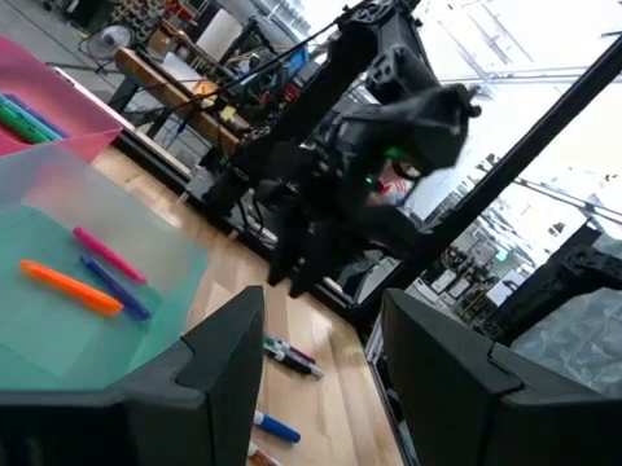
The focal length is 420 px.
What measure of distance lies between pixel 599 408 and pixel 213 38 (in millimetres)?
3346

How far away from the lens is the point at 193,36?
3012 millimetres

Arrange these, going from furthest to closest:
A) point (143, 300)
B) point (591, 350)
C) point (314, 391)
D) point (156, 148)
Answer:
point (591, 350), point (156, 148), point (314, 391), point (143, 300)

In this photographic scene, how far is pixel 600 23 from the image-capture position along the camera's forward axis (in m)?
3.29

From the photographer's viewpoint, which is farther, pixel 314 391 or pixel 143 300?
pixel 314 391

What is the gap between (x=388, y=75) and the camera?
0.41 m

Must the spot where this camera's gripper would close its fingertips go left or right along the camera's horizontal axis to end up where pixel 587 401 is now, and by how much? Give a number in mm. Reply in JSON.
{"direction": "right", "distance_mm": 24}

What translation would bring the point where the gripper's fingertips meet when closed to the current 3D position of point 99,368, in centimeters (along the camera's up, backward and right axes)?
(-8.2, -19.7, -16.5)

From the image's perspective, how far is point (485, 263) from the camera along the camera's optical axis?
183.39 inches

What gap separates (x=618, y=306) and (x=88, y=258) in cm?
249.9

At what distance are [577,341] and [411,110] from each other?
7.681ft

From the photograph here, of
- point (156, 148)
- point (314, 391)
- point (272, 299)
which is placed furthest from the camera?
point (156, 148)

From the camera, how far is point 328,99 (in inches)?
26.04

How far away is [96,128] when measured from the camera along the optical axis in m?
0.57

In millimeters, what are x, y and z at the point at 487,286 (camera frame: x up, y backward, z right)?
(-578, -4576, 1892)

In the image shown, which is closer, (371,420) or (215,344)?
(215,344)

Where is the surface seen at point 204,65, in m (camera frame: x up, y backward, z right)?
(1.167, -2.894, -0.747)

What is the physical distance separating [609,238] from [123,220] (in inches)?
110.51

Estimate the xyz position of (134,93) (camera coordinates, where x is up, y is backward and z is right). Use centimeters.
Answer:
(59.2, -175.2, -75.3)

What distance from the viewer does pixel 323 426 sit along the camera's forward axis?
1.524 ft

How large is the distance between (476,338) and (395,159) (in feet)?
1.06

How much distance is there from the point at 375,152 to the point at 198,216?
1.309 feet

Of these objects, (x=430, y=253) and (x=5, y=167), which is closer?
(x=5, y=167)

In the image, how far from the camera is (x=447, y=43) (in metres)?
4.65

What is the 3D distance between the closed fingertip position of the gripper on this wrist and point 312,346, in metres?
0.53

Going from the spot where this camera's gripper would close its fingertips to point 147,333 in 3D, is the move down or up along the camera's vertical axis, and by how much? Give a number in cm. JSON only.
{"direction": "down", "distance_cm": 7.2}

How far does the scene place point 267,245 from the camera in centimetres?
77.1
